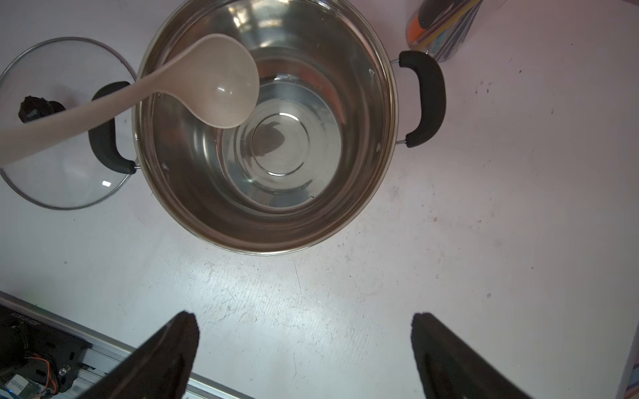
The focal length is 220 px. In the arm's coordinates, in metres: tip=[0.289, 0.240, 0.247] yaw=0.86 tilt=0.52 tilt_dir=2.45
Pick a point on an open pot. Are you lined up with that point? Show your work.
Open pot: pixel (193, 196)
Spot straight below the gripper: (311, 245)
Error right in the picture ≈ -0.135 m
Error up in the picture ≈ 0.062 m
Picture right, in the arm's axes = (cos(yaw), sin(yaw)) = (cos(0.86), sin(0.86)) = (0.652, 0.758)
Picture up, in the arm's axes = (-sin(yaw), cos(yaw)) = (-0.758, 0.652)
Move = error right * picture right + error up * picture up = -0.135 * (0.652, 0.758) + 0.062 * (-0.758, 0.652) = (-0.135, -0.062) m
Target = tip + move = (0.289, 0.240) + (-0.135, -0.062) = (0.154, 0.178) m
Length of the move = sqrt((-0.135)^2 + (-0.062)^2) = 0.149 m
Lined up (within 0.02 m)? 0.149 >= 0.02, so no
